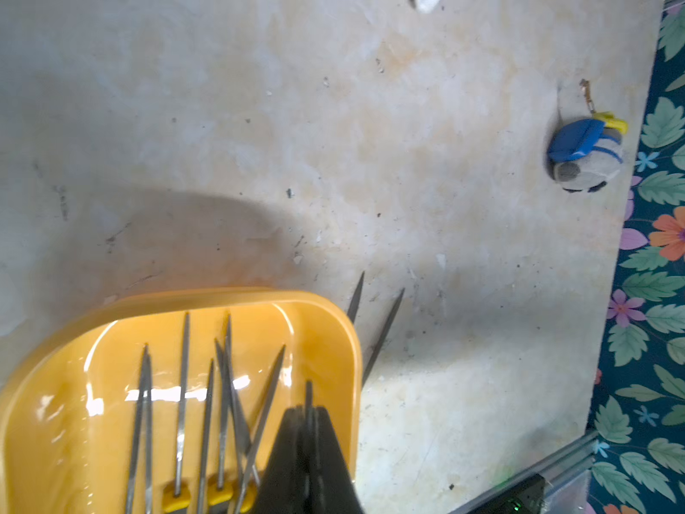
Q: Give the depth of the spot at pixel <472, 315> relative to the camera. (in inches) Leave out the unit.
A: 13.6
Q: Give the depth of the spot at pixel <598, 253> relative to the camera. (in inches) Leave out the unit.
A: 20.2
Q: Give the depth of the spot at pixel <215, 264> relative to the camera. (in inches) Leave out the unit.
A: 7.3
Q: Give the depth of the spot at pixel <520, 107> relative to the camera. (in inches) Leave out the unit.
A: 13.7
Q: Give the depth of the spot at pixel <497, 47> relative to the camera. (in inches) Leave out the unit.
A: 12.4
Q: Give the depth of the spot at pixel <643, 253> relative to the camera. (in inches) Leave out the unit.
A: 22.2
